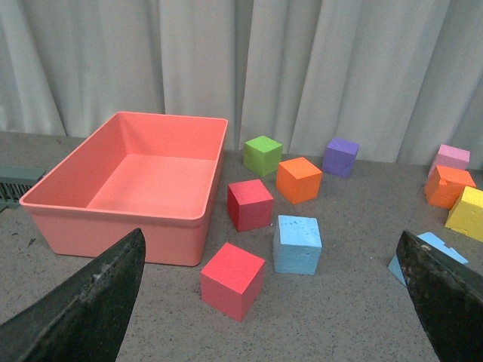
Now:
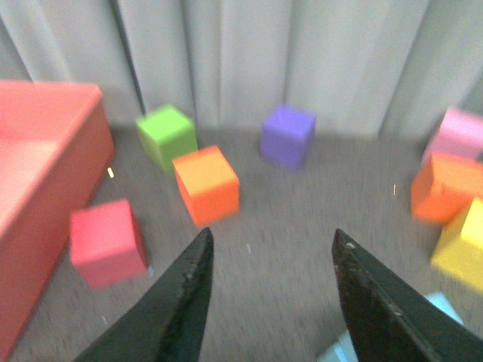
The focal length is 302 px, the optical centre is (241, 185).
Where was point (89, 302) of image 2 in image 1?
[239, 237]
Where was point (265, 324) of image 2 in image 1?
[351, 251]
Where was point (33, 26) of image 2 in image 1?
[188, 83]
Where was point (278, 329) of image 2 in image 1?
[360, 253]
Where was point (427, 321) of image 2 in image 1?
on the gripper
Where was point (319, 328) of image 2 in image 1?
[384, 253]
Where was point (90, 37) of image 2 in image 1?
[221, 90]
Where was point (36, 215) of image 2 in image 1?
[215, 180]
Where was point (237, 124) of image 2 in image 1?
[302, 151]
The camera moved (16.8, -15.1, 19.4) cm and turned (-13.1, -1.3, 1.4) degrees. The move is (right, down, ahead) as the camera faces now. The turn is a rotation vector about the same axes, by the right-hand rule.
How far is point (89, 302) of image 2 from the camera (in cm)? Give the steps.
Match in image 1: (239, 237)
Lens distortion: small
With the camera's turn undone = (239, 237) rotated by (13.1, 1.3, -1.4) degrees = (246, 167)
Disparity in x = 246 - 89 = 157 px
Pixels from centre = 246 - 241 = 5 px
Depth = (focal length * move right - pixels from centre * move ahead) / disparity = (302 * 16.8 - 5 * 19.4) / 157 = (5073.6 - 97) / 157 = 4976.6 / 157 = 31.7 cm
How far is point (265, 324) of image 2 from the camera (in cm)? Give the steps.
Match in image 1: (351, 251)
Lens distortion: small
With the camera's turn undone = (351, 251) rotated by (13.1, 1.3, -1.4) degrees = (357, 178)
Disparity in y = 178 - 324 = -146 px
Pixels from centre = 178 - 185 = -7 px
Depth = (focal length * move down - pixels from centre * move ahead) / disparity = (302 * (-15.1) - (-7) * 19.4) / (-146) = (-4560.2 - (-135.8)) / (-146) = -4424.4 / (-146) = 30.3 cm
